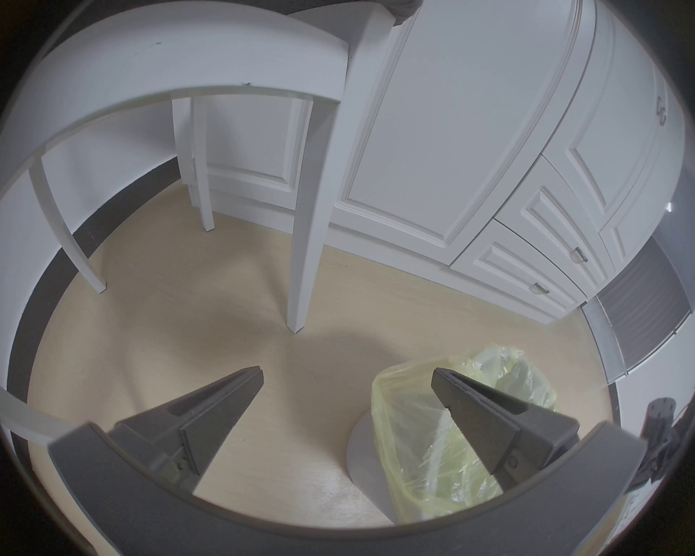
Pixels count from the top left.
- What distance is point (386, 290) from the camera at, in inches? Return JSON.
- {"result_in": 19.1}
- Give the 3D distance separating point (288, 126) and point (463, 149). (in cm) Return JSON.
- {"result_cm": 33.4}
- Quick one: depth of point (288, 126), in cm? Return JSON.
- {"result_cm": 28.8}
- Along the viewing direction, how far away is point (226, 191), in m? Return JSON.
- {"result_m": 0.406}
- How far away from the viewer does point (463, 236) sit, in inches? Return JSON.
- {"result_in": 16.2}
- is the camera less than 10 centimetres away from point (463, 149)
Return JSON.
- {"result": false}
